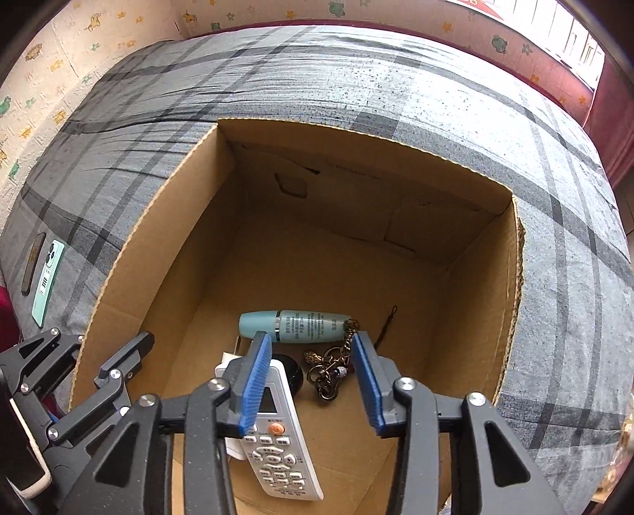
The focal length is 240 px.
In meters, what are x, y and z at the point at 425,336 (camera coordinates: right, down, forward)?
(0.095, 0.052, 0.186)

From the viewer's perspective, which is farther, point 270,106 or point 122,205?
point 270,106

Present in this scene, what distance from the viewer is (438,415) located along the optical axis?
0.211 feet

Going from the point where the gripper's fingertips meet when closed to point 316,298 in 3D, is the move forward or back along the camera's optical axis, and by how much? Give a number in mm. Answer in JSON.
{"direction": "forward", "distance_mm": 77}

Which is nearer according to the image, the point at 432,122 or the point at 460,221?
the point at 460,221

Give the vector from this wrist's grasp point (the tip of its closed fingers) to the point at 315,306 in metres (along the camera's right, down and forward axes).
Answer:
(0.001, -0.010, 0.074)

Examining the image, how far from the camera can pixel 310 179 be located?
17.9 centimetres

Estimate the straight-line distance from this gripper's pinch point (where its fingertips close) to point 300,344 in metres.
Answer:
0.067

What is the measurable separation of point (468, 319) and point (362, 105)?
32.5cm

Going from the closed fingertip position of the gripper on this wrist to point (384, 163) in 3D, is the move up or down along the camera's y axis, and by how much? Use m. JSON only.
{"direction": "up", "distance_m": 0.106}

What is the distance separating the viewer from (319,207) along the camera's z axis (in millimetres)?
205

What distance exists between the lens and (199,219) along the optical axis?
17.2cm

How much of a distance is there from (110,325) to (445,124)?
447mm

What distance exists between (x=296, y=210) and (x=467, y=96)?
1.428 ft

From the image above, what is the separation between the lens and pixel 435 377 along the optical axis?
0.148 metres

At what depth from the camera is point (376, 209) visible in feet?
0.585

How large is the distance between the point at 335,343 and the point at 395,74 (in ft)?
1.571

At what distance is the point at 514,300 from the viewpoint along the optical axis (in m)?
0.085

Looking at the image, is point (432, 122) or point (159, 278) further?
point (432, 122)

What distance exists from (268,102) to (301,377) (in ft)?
1.300

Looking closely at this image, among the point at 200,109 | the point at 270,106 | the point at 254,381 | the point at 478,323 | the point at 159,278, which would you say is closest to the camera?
the point at 254,381

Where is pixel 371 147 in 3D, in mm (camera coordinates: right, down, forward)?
(36, -77, 130)

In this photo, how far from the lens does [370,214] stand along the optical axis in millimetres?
186

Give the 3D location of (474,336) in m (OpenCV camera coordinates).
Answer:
(0.094, 0.036, 0.116)

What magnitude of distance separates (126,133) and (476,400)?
2.177 feet

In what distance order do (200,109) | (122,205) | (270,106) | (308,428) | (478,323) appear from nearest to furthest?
(478,323)
(308,428)
(122,205)
(270,106)
(200,109)

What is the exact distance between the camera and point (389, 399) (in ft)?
0.228
